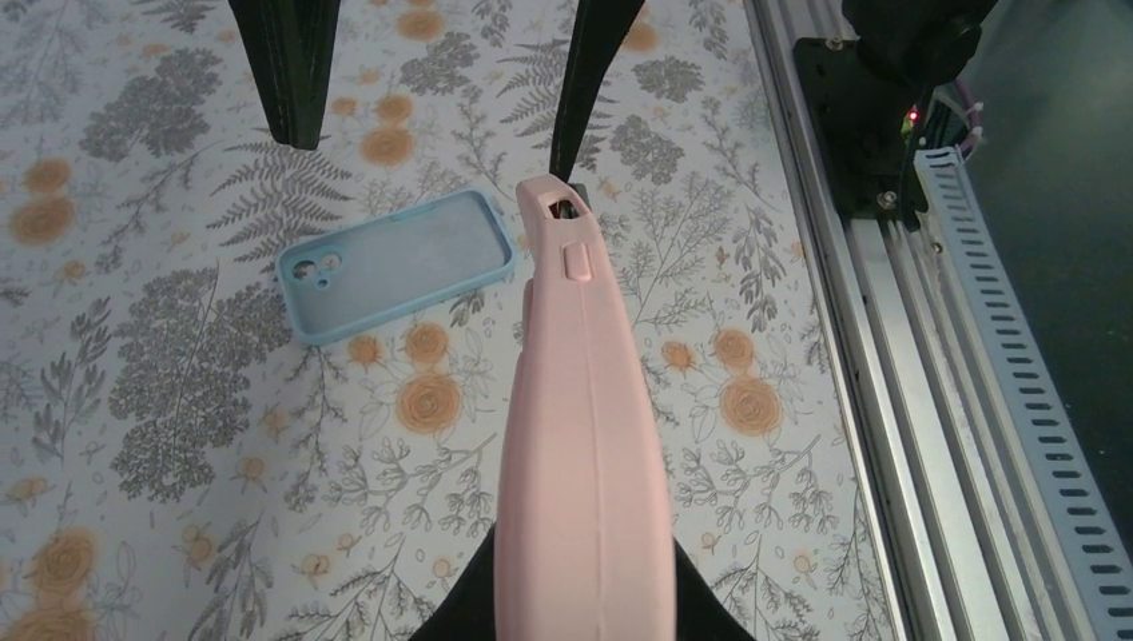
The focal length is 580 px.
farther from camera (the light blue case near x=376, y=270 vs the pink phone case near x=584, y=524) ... the light blue case
